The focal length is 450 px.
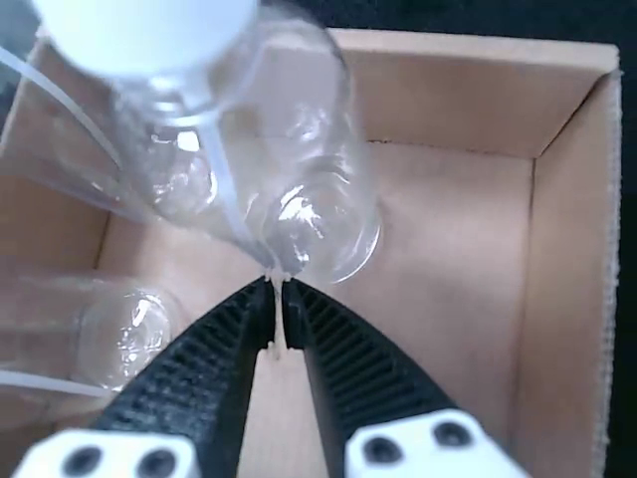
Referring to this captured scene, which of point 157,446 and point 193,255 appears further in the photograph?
point 193,255

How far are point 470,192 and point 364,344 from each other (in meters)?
0.072

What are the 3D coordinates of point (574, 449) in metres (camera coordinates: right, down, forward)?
(0.056, 0.046, 0.096)

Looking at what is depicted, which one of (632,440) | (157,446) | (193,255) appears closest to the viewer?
(157,446)

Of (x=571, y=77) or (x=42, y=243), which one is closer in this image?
(x=571, y=77)

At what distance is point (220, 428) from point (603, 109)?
0.364ft

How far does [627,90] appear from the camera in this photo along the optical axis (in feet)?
0.483

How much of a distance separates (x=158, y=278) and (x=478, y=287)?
0.356 feet

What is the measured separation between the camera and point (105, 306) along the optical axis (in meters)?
0.159

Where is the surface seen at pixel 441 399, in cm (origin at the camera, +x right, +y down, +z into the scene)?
(2.5, 3.2, 8.7)

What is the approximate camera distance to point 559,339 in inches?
4.42

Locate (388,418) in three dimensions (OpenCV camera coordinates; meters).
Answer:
(0.014, 0.034, 0.083)

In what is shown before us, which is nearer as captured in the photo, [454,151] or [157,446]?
[157,446]

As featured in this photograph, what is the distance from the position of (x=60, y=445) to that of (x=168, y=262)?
0.306 feet

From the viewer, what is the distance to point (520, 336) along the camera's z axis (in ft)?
0.454

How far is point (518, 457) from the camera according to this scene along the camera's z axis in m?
0.127

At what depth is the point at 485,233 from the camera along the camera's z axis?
14.5 cm

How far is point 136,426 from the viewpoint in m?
0.082

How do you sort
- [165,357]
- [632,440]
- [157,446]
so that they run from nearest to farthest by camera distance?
[157,446]
[165,357]
[632,440]

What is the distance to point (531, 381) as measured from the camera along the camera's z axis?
0.413 ft

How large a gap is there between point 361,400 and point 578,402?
4.9cm

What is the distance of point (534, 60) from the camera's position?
11.0 cm

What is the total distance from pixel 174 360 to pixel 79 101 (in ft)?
0.321
